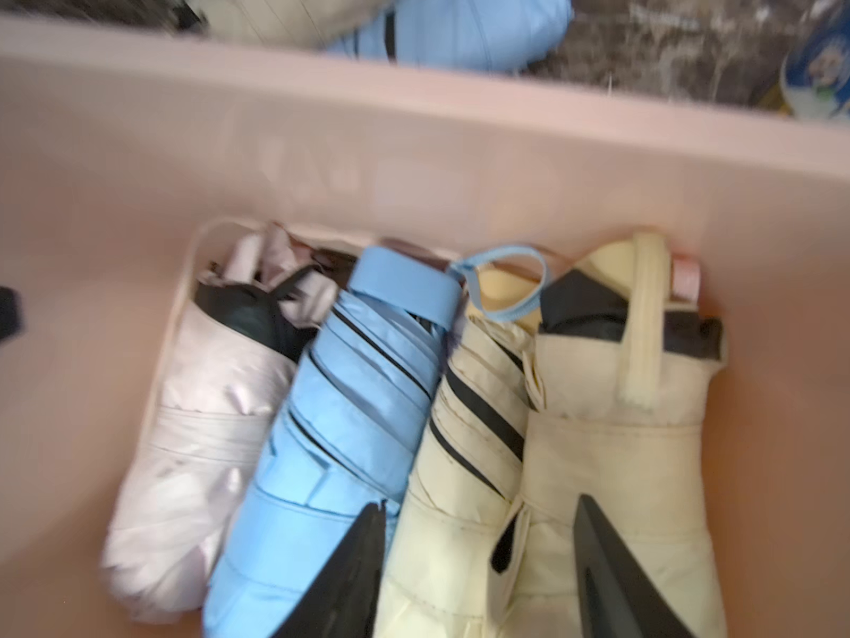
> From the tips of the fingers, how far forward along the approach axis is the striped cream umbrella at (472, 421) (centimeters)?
5.3 centimeters
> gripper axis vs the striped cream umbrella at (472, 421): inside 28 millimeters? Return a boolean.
true
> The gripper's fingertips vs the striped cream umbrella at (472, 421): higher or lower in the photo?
lower
